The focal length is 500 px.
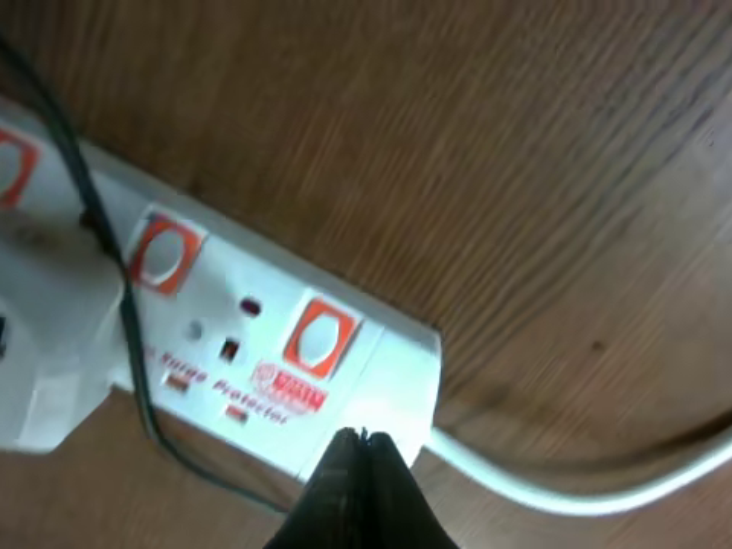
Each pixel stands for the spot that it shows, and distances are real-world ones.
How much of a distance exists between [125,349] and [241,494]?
9.5 cm

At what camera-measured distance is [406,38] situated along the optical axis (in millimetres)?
143

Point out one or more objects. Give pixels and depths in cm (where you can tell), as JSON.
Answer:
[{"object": "white adapter", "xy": [14, 351], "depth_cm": 12.6}, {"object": "socket", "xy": [206, 311], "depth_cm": 15.3}, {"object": "thick white cord", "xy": [651, 490]}]

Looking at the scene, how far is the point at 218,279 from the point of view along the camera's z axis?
150mm

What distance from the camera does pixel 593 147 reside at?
14.6cm

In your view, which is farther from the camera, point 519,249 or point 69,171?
point 519,249

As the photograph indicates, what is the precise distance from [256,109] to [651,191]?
124 mm

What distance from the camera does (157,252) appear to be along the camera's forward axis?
149 mm

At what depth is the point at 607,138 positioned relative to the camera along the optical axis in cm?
14.4

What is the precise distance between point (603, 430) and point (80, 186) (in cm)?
18.9

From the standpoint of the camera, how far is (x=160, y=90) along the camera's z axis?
0.515 ft

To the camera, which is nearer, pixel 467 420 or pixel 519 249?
pixel 519 249

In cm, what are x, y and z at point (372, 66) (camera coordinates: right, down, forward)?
(0.2, -6.2, 14.6)

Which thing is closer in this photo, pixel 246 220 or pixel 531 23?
pixel 531 23

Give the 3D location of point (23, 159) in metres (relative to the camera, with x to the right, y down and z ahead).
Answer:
(-0.102, -0.034, 0.147)

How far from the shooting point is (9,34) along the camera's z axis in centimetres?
15.6

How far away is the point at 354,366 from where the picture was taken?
154 mm

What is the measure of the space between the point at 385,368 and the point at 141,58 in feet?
0.405
